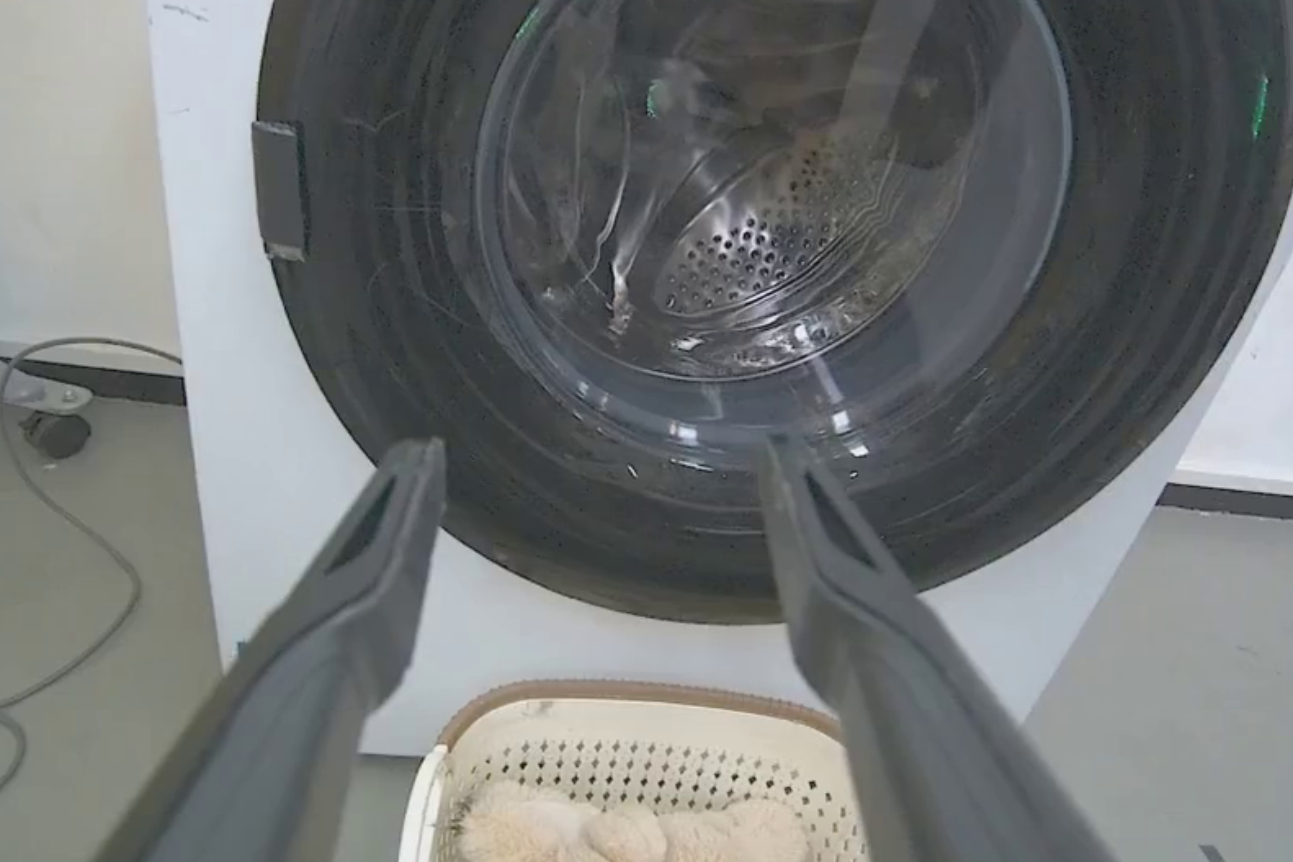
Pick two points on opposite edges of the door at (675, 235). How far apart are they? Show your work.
True size ≈ 49.0 cm
Edges: (263, 235), (1275, 235)
Size in the image = 1275 − 263 = 1012 px
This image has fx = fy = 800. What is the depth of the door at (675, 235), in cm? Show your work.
Distance = focal length × true size / size in the image = 800 × 49.0 / 1012 = 38.7 cm
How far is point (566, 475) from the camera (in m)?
0.468
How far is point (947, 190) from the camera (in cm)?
45.5
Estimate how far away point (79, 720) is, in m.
0.650
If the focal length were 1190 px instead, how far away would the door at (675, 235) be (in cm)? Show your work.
Distance = focal length × true size / size in the image = 1190 × 49.0 / 1012 = 57.6 cm
